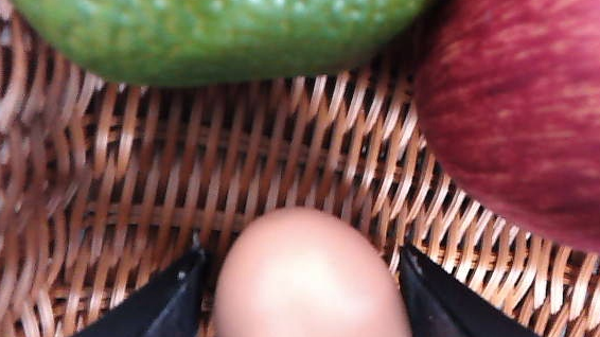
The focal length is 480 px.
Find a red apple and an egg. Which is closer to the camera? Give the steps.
Red apple: at (525, 75), depth ~ 7.0 cm
Egg: at (311, 320), depth ~ 9.6 cm
Comparison: 7.0 < 9.6
Answer: red apple
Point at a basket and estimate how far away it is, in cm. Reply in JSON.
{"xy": [89, 179], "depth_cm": 12.0}
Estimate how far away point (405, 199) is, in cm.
13.5
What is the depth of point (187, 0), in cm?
6.7
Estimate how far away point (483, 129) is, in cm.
8.0
